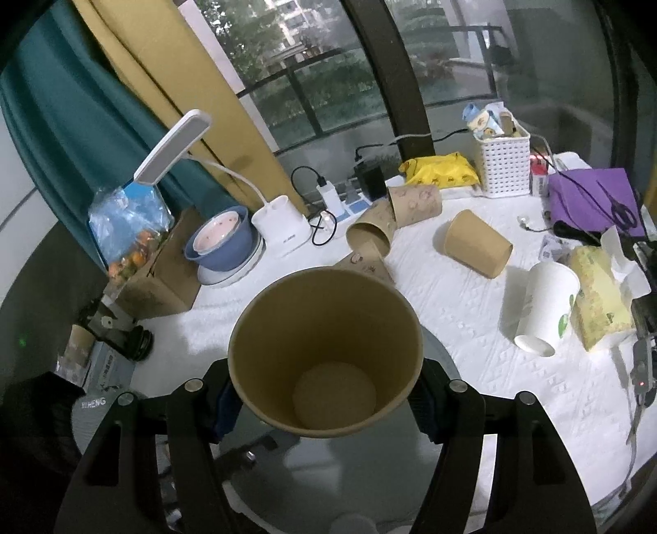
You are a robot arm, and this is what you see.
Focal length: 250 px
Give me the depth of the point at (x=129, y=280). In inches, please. Close to 16.9 inches.
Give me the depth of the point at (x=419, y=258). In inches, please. Close to 14.0 inches.
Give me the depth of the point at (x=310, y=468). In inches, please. Close to 8.4 inches.
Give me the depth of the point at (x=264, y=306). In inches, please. Close to 4.2 inches.
